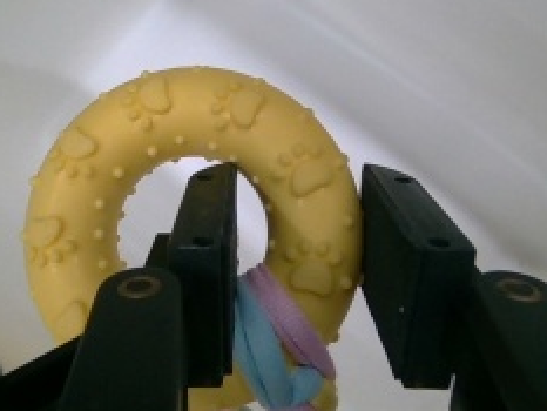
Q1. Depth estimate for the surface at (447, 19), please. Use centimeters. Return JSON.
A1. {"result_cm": 21.4}

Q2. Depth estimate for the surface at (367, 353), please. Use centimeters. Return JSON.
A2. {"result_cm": 23.3}

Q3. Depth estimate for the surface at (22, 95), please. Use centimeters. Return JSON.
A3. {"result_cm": 23.8}

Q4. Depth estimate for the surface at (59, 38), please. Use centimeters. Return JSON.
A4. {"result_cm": 24.0}

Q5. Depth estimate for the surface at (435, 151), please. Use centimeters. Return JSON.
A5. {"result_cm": 24.5}

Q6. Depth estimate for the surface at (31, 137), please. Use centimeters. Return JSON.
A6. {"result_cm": 25.0}

